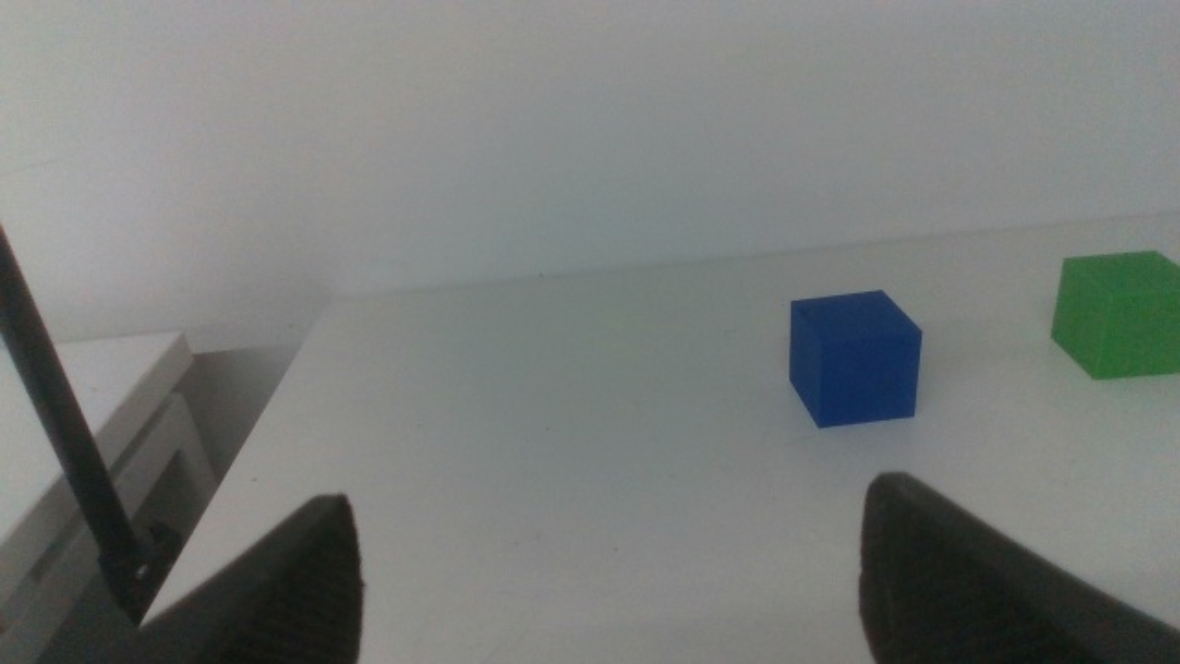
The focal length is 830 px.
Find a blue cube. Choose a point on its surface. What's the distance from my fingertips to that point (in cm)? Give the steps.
Where the fingertips would meet: pixel (617, 550), depth ≈ 11.9 cm
Blue cube: pixel (854, 334), depth ≈ 42.1 cm
Ahead = object depth - fingertip depth = 42.1 - 11.9 = 30.2 cm
Right of the fingertips ≈ 12.9 cm
Down from the fingertips ≈ -3.0 cm
Total distance = √(ahead² + right² + down²) = √(30.2² + 12.9² + (-3.0)²) = 33.0 cm
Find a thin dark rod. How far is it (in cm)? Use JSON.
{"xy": [50, 371], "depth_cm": 42.3}
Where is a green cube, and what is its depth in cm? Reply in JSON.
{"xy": [1116, 320], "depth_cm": 44.2}
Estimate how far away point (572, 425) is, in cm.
46.8
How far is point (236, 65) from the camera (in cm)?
57.7
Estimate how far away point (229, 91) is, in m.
0.585
